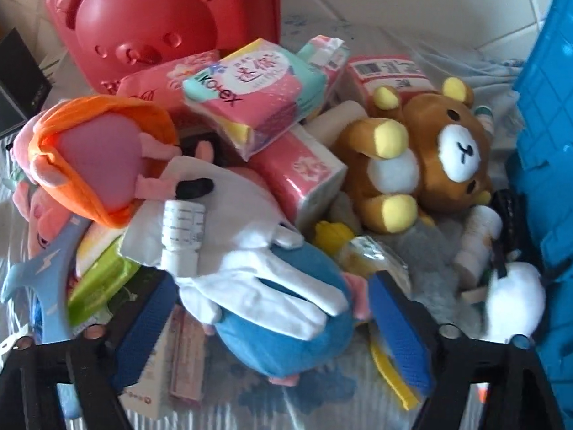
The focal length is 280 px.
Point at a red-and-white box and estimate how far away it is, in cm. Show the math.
Pixel: (301, 173)
Opposite edges: (275, 198), (325, 148)
Apparent size = sqrt((325 - 275)**2 + (198 - 148)**2) = 71 px
Real size ~ 5.4 cm
Distance from the camera = focal length * real size / apparent size = 280 * 5.4 / 71 = 21.3 cm
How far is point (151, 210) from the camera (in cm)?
18.0
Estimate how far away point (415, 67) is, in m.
0.310
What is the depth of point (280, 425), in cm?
18.4
